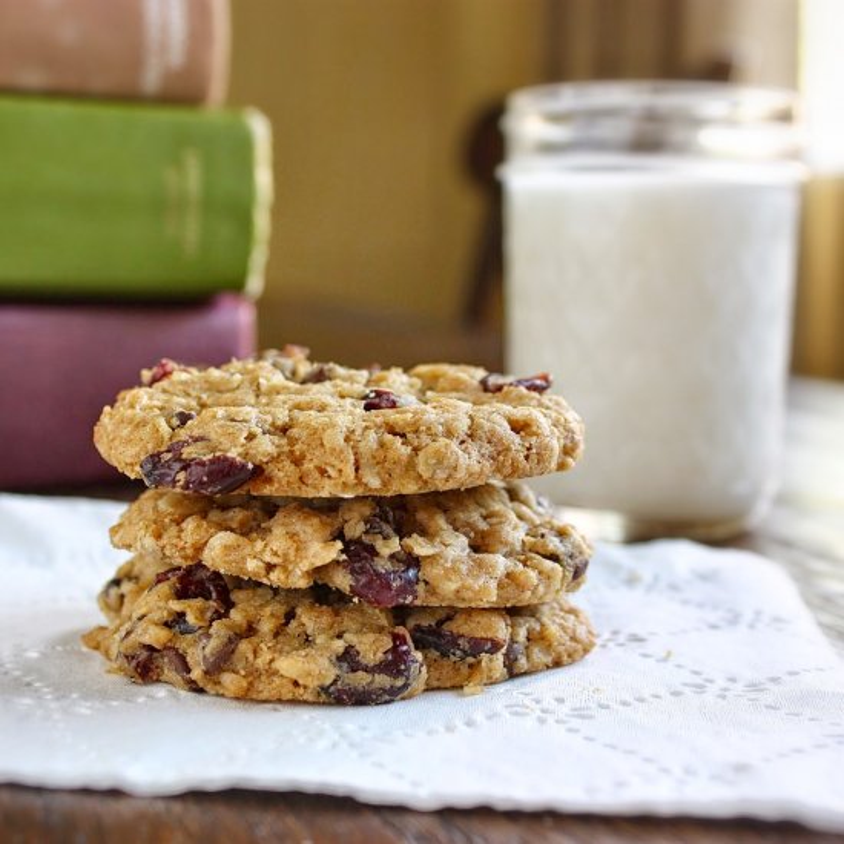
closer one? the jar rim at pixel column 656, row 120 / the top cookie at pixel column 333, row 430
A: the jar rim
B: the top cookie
B
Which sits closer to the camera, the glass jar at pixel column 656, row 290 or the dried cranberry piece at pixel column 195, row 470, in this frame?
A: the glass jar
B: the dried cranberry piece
B
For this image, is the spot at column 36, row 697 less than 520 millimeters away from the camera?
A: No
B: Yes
B
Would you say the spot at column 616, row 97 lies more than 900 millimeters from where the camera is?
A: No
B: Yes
A
